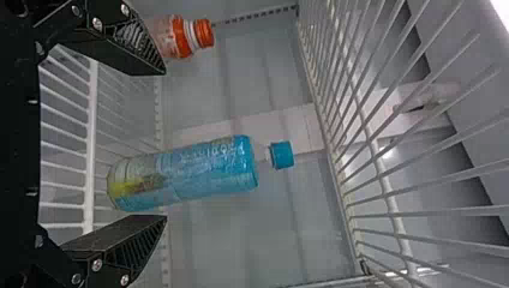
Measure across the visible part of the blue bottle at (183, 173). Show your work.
Real size ≈ 20.4 cm
Edge pixels: (108, 188), (292, 153)
Size in pixels = √((292 − 108)² + (188 − 153)²) = 187 px
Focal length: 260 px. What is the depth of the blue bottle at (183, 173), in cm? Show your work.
Distance = focal length × real size ÷ size in pixels = 260 × 20.4 ÷ 187 = 28.4 cm
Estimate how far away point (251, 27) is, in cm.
50.2
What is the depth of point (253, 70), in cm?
49.4
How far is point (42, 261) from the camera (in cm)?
8.4
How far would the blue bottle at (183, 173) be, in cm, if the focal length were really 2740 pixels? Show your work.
Distance = focal length × real size ÷ size in pixels = 2740 × 20.4 ÷ 187 = 298.9 cm
